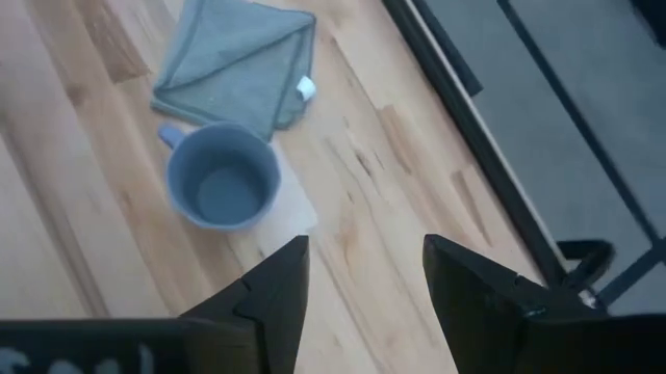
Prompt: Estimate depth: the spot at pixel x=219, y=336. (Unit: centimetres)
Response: 4 centimetres

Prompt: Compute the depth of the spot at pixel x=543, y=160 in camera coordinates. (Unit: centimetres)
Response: 159 centimetres

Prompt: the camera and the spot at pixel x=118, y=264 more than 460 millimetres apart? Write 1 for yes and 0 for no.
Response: 0

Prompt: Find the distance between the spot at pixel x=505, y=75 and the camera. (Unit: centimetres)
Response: 166 centimetres

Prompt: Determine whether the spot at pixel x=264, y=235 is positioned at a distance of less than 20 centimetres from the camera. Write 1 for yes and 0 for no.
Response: 0

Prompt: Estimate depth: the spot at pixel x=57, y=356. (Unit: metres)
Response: 0.04 metres

